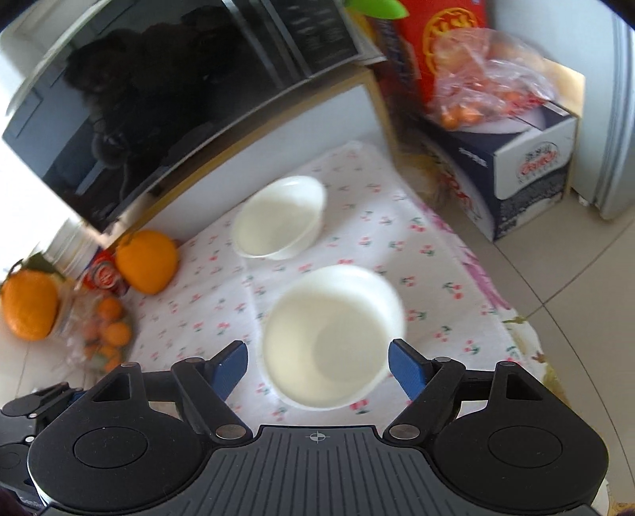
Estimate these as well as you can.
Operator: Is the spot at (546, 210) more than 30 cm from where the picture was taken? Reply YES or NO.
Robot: YES
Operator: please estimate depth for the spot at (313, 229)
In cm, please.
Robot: 29.6 cm
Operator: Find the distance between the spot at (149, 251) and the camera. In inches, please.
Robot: 14.4 in
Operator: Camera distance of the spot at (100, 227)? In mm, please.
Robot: 346 mm
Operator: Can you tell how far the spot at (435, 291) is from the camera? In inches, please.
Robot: 9.3 in
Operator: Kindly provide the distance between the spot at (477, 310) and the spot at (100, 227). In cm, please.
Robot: 47.6 cm
